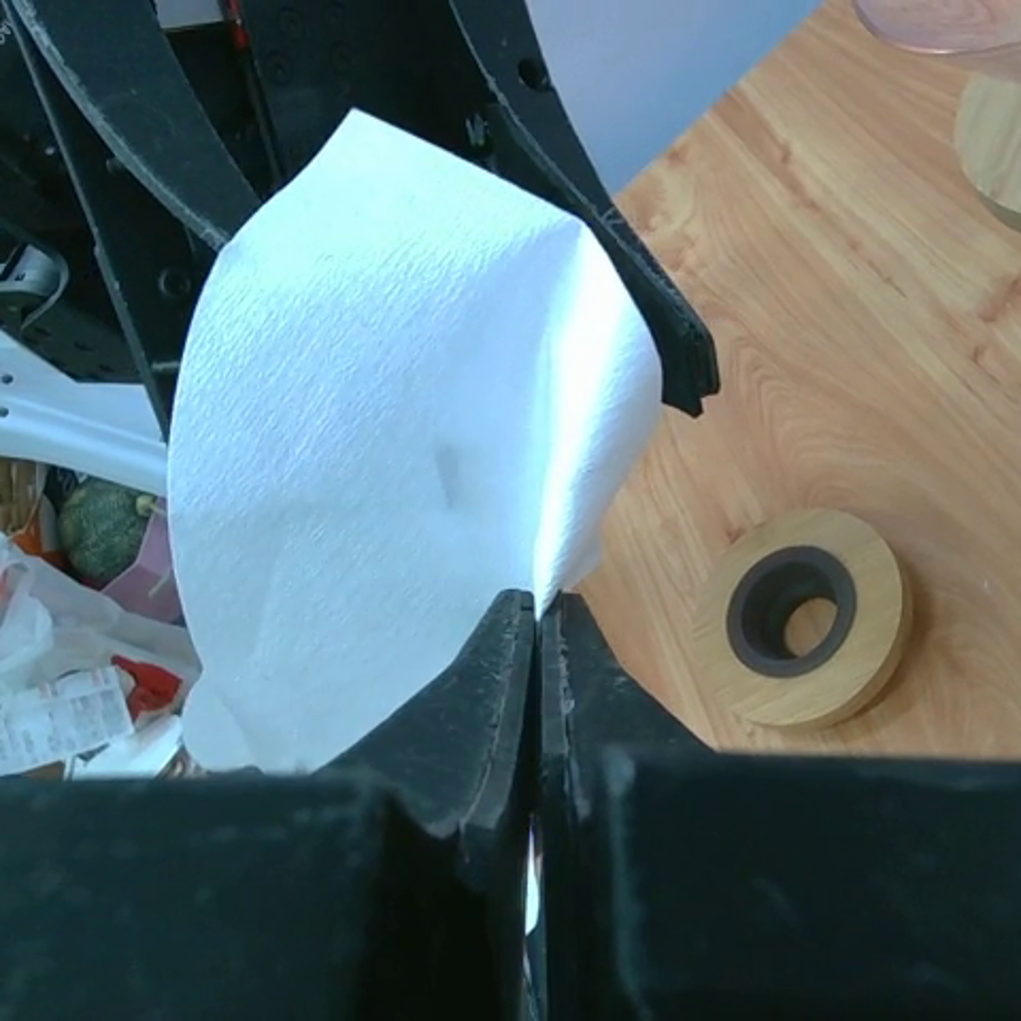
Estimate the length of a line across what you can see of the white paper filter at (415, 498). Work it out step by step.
Actual span ≈ 7.4 cm
Edge pixels: (176, 394), (583, 572)
Apparent span = √((583 - 176)² + (572 - 394)²) = 444 px
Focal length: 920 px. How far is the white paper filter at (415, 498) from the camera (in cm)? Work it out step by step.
Distance = focal length · actual span / apparent span = 920 · 7.4 / 444 = 15.3 cm
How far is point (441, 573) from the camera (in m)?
0.153
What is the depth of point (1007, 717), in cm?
33.9
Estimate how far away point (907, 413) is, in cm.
43.0
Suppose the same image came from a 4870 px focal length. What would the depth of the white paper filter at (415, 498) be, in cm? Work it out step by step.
Distance = focal length · actual span / apparent span = 4870 · 7.4 / 444 = 81.2 cm
